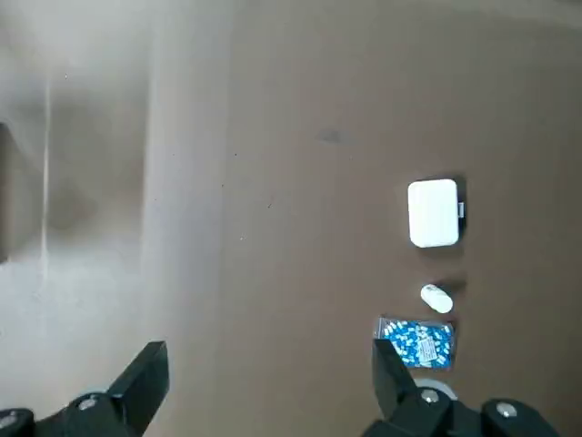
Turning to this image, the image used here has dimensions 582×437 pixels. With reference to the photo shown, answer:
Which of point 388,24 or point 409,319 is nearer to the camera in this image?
point 388,24

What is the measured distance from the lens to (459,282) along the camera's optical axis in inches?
24.41

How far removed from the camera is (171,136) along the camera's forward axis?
0.579 m

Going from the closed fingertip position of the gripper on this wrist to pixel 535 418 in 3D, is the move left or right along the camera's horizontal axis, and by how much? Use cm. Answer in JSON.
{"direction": "right", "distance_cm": 6.9}

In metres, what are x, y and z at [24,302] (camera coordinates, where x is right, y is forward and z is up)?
(-0.466, 0.607, -0.144)

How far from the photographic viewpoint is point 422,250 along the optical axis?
0.612m

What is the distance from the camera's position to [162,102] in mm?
573

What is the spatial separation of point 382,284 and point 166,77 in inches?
19.74

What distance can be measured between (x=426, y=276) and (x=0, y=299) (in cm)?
74.3

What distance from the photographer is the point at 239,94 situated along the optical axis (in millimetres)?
575

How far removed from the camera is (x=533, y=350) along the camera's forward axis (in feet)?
2.095

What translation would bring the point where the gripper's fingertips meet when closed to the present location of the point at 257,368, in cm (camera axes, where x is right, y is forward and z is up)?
(-5.3, 47.3, -21.1)

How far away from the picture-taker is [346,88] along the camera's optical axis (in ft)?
1.897

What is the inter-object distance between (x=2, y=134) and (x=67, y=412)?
0.662 m

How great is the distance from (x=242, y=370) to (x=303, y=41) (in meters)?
0.572

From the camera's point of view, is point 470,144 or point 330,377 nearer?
point 470,144

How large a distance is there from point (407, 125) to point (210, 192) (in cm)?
34.9

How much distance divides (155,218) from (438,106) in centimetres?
51.2

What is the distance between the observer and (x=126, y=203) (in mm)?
591

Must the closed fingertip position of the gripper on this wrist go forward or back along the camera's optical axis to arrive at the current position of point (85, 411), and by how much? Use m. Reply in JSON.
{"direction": "back", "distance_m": 0.063}

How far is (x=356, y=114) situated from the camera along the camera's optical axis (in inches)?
22.97

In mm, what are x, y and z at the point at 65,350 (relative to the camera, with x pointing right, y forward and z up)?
(-401, 619, -232)

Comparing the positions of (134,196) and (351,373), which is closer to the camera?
(134,196)

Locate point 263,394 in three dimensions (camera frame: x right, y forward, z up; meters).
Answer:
(-0.052, 0.635, -0.316)

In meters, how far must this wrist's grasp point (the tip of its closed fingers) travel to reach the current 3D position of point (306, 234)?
0.450
